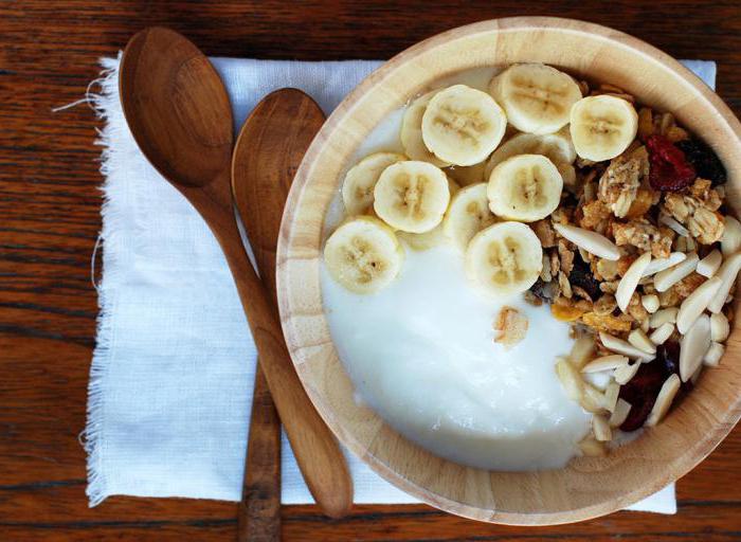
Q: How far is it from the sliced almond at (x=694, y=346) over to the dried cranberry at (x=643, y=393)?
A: About 1.0 inches
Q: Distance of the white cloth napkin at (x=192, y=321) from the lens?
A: About 17.2 inches
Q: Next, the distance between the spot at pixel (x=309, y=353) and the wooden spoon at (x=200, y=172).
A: About 3.4 inches
